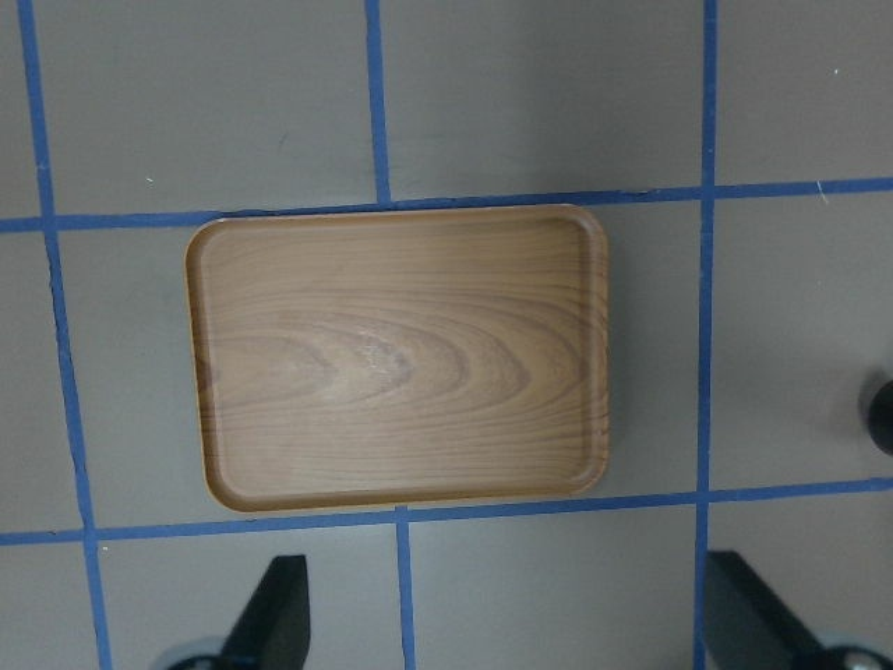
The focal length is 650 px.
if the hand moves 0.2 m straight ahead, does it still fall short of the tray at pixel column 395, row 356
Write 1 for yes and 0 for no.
1
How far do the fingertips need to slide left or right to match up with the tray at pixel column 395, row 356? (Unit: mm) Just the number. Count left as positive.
57
